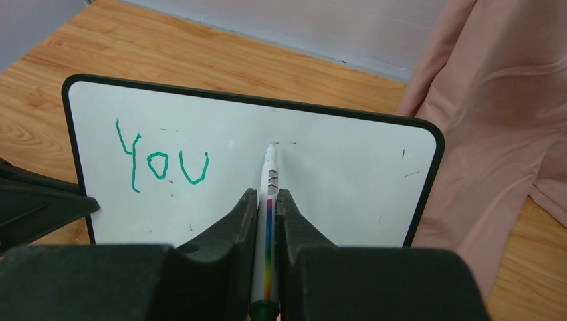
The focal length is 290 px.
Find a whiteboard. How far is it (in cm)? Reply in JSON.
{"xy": [359, 158], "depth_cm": 20.7}
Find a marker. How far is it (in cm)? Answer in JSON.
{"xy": [265, 297], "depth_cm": 8.5}
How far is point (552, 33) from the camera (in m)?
0.173
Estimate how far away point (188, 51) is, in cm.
52.0
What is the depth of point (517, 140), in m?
0.304
